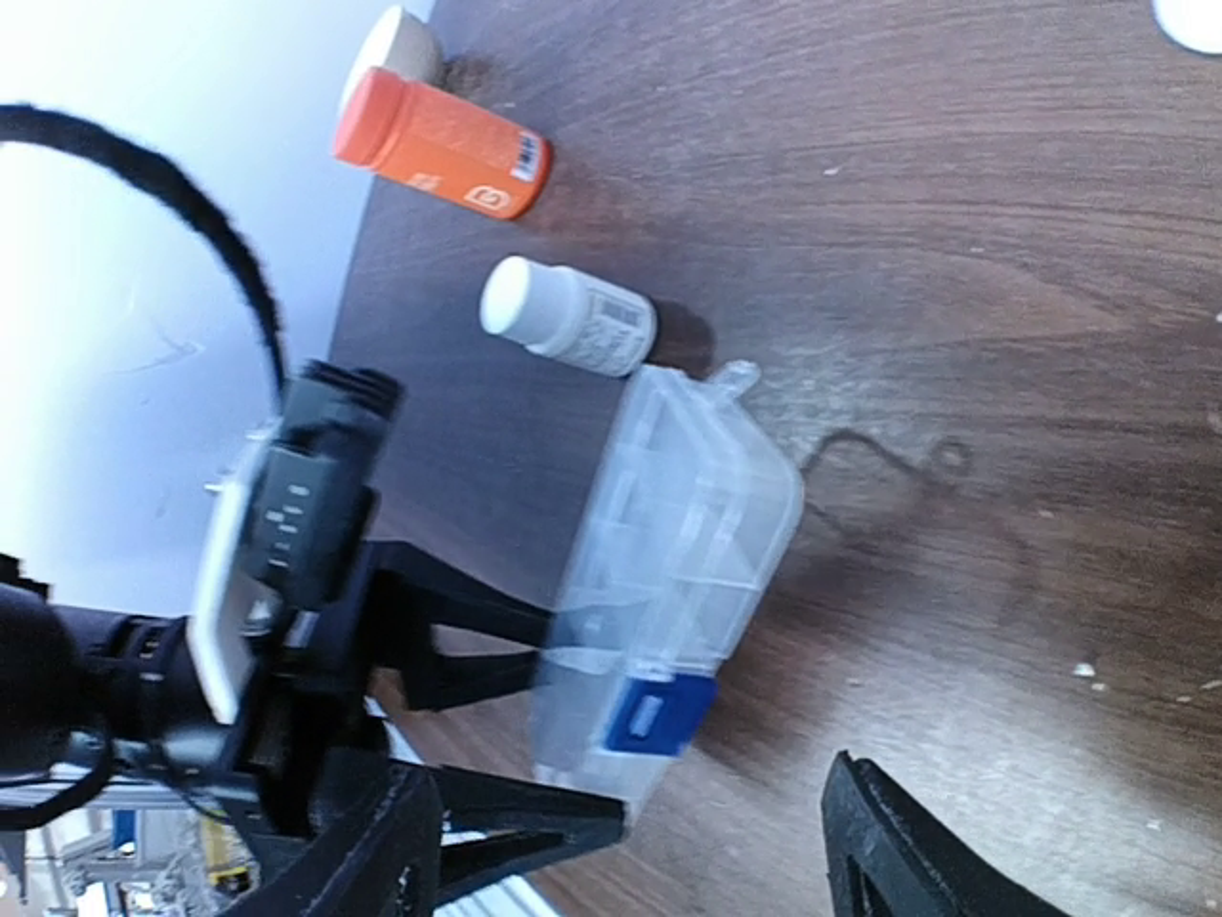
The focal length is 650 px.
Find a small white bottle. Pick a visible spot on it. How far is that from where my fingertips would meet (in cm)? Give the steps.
Where the fingertips would meet: pixel (631, 800), depth: about 9.2 cm
Small white bottle: pixel (569, 316), depth: about 21.9 cm
Forward = object depth - fingertip depth = 21.9 - 9.2 = 12.7 cm
Right of the fingertips: about -1.9 cm
Down from the fingertips: about -10.2 cm
Straight-line distance = sqrt(forward^2 + right^2 + down^2) = sqrt(12.7^2 + (-1.9)^2 + (-10.2)^2) = 16.4 cm
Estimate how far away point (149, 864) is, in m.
0.671
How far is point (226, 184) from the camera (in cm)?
53.2
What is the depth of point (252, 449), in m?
0.120
